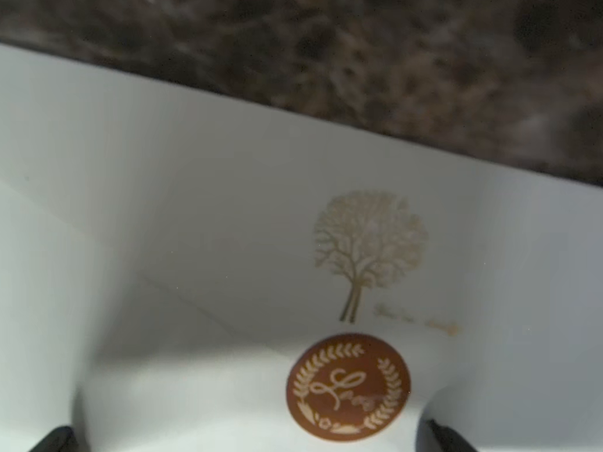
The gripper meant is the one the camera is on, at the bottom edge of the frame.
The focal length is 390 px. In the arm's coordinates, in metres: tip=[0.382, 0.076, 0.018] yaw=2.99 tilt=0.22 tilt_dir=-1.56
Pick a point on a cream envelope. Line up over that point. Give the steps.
Cream envelope: at (138, 251)
Where the gripper would land: (249, 426)
Offset right in the image ≈ -0.025 m
Offset up in the image ≈ 0.044 m
Image right, in the arm's axes = (cos(yaw), sin(yaw)) = (cos(2.99), sin(2.99)) = (-0.989, 0.151)
Image up, in the arm's axes = (-sin(yaw), cos(yaw)) = (-0.151, -0.989)
Move = offset right · image right + offset up · image up = -0.025 · (-0.989, 0.151) + 0.044 · (-0.151, -0.989) = (0.018, -0.047) m
Goal = tip + move = (0.382, 0.076) + (0.018, -0.047) = (0.400, 0.029) m
Length of the move = √(0.018² + (-0.047)²) = 0.050 m
Already lined up (within 0.02 m)? 0.050 ≥ 0.02, so no
